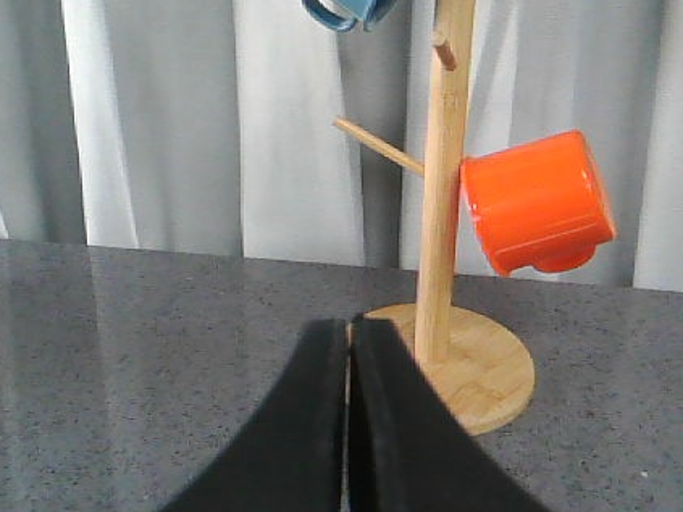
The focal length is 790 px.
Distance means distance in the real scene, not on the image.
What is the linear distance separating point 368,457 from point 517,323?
0.518 m

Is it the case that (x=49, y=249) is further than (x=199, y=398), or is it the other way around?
(x=49, y=249)

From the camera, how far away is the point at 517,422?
48.6cm

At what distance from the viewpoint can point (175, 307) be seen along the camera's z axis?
598mm

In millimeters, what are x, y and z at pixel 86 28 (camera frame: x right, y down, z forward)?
(-194, -173, 594)

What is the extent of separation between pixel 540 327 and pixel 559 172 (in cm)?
17.7

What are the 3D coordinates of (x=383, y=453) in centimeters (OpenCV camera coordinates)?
(0.4, 1.9, 7.9)

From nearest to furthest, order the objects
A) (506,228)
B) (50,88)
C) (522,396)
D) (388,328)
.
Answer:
(388,328) < (506,228) < (522,396) < (50,88)

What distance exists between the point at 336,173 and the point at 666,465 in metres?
0.309

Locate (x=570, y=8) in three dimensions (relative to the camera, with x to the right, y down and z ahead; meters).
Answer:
(0.159, -0.171, 0.540)

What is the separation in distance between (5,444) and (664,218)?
0.473 meters

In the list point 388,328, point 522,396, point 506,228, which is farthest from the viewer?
point 522,396

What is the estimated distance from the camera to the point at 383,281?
63.6cm

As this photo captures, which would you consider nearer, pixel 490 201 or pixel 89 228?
pixel 490 201

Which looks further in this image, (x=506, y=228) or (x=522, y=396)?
(x=522, y=396)

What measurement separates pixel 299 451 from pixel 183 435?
0.411 meters

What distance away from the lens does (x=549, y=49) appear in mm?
555

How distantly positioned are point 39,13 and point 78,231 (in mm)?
191

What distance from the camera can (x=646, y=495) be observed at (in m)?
0.436

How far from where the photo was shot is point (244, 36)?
0.596 metres

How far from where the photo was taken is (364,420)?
0.087 m

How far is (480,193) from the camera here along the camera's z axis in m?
0.446

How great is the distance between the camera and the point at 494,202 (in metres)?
0.441
